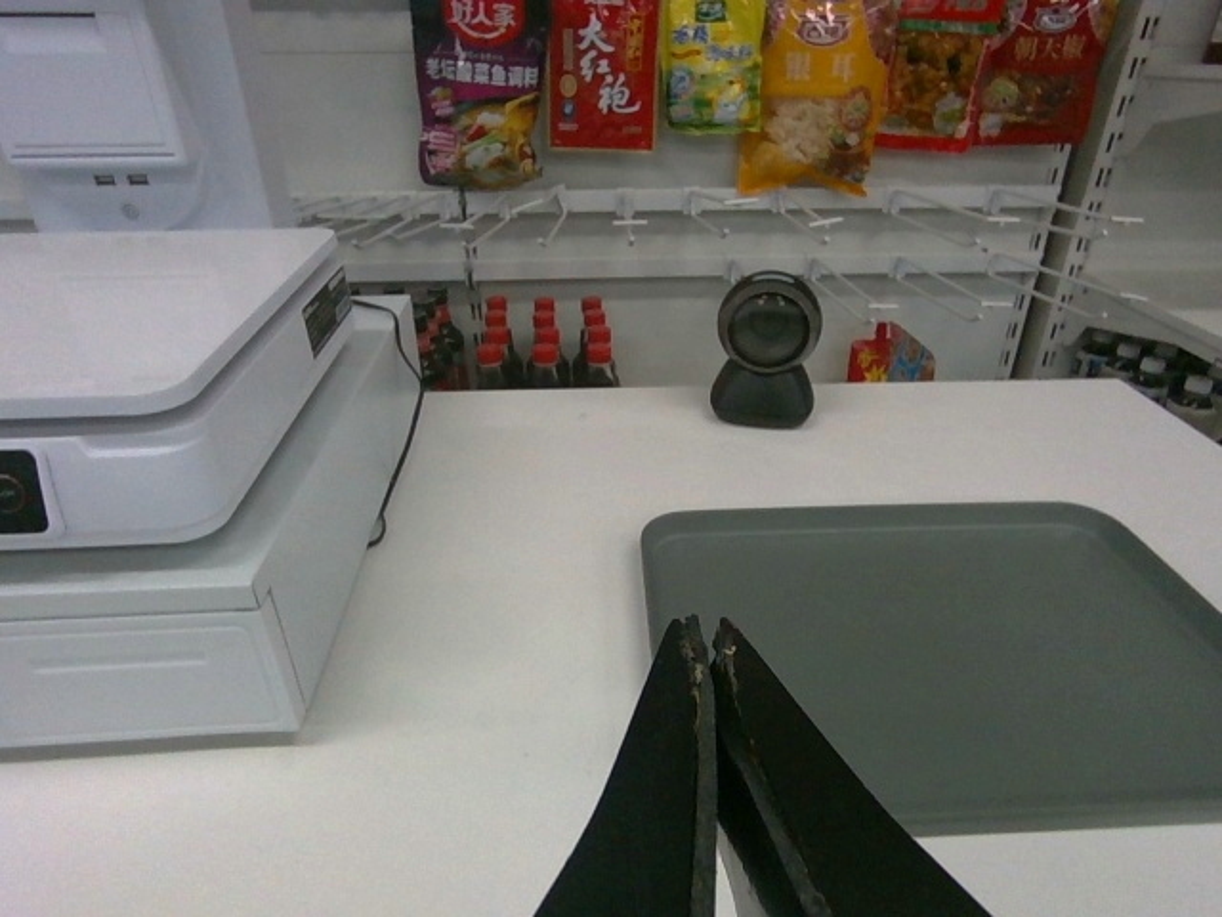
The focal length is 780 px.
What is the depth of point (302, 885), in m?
0.333
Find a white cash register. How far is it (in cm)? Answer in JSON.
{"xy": [163, 449], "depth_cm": 32.0}
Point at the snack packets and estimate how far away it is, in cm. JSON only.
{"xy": [606, 73], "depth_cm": 98.6}
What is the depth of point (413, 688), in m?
0.429
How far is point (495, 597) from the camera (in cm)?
49.8
